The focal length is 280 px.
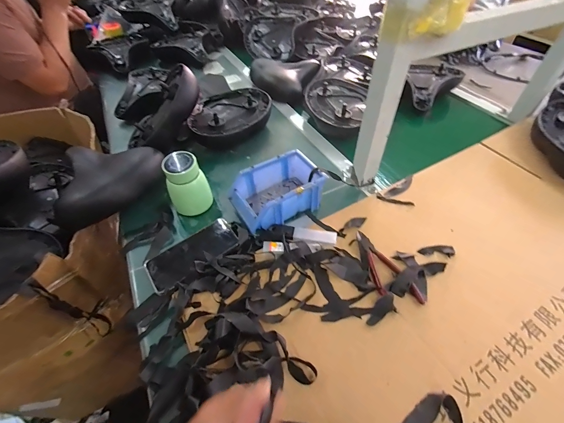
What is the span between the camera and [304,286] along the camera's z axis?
469 mm

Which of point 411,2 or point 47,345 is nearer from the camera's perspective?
point 411,2

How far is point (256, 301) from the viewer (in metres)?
0.456

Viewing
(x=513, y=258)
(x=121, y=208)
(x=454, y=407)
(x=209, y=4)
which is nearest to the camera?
(x=454, y=407)

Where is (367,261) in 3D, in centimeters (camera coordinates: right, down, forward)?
(15.0, 8.7, 49.0)

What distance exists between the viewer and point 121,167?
0.595 metres

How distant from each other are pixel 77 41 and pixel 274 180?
1.588 metres

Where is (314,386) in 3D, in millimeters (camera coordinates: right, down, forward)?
(45, 237, 379)

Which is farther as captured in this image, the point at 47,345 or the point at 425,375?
the point at 47,345

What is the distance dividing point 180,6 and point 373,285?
1.547 metres

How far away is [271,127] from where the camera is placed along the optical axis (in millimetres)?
842

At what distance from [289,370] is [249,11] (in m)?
1.512

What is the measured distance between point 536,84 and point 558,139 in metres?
0.188

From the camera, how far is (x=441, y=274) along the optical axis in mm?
477

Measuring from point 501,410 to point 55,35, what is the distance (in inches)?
59.00

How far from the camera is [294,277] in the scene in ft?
1.576

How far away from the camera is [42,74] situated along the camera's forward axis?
950 millimetres

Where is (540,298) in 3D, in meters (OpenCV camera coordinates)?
(0.414, 0.140, 0.447)

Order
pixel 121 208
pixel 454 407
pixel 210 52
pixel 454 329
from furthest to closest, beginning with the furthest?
pixel 210 52 > pixel 121 208 > pixel 454 329 > pixel 454 407

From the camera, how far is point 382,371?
1.271 feet

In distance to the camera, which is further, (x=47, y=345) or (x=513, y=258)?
(x=47, y=345)

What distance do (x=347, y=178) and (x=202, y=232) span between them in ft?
1.167

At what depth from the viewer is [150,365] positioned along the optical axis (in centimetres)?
40.2
